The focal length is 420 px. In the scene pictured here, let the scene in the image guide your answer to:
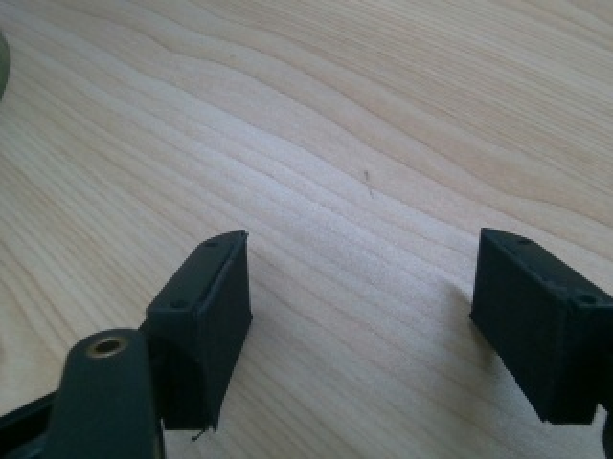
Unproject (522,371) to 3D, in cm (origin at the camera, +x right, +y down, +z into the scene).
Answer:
(3.9, 2.6, 7.3)

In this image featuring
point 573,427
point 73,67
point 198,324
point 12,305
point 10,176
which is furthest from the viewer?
point 73,67

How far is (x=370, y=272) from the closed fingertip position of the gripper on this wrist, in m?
0.007

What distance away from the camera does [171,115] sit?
5.81 inches

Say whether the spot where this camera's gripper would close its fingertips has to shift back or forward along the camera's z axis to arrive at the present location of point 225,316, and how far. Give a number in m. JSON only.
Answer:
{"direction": "back", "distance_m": 0.037}

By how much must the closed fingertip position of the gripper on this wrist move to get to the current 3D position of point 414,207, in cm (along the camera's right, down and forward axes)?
(1.8, -1.3, 1.2)

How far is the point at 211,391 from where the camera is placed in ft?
0.224

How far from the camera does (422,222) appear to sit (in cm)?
12.1

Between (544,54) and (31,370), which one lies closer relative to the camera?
(31,370)

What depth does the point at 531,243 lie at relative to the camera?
3.18 inches

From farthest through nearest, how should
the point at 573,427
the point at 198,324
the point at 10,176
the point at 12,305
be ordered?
the point at 10,176
the point at 12,305
the point at 573,427
the point at 198,324

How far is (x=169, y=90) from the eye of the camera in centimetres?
15.4

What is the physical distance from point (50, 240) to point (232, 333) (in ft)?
0.248

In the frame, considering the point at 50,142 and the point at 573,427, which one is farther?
the point at 50,142

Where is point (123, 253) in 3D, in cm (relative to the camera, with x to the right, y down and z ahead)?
(-5.2, 0.7, 12.0)

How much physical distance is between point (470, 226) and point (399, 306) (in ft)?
0.110

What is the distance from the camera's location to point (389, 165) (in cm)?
13.2

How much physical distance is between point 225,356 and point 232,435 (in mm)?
31

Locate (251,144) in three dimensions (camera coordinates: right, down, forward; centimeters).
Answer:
(-1.8, -2.8, 13.9)

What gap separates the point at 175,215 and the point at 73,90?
0.072m

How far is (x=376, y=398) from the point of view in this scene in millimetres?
98

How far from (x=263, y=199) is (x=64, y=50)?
4.35 inches

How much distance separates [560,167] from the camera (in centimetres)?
12.9

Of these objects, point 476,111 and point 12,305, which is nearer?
point 12,305

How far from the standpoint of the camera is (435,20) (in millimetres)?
171

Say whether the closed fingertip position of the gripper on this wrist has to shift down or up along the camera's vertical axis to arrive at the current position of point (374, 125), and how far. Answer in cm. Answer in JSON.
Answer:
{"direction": "up", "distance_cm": 4.2}
